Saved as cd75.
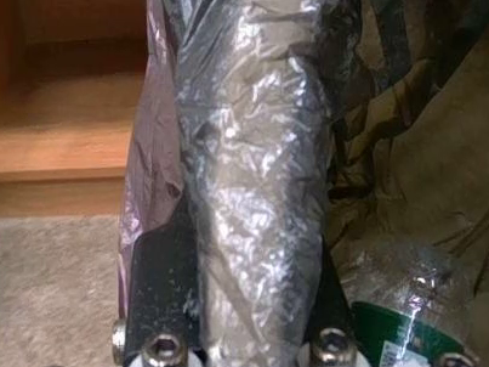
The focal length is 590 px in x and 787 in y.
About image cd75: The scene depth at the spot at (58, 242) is 0.753 m.
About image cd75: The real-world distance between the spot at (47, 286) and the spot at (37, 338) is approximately 0.064 m.
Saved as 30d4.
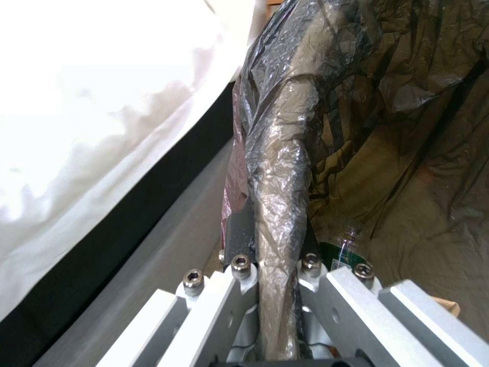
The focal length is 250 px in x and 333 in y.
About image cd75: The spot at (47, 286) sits 0.708 m from the camera.
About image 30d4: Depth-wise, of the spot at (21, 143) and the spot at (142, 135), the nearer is the spot at (21, 143).
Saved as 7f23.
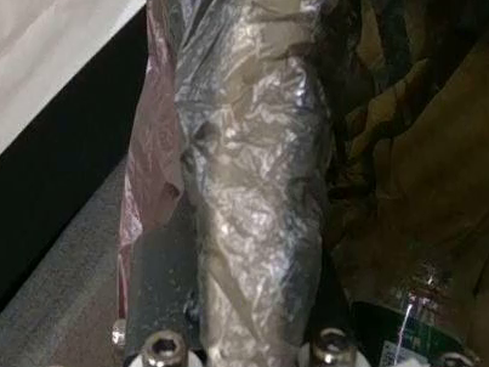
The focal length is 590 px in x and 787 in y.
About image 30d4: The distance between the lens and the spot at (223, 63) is 0.401 m.
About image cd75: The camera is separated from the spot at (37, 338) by 0.657 m.
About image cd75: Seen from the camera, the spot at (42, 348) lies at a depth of 0.648 m.
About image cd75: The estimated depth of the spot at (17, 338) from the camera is 0.658 m.
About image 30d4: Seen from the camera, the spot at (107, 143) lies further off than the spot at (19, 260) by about 0.050 m.
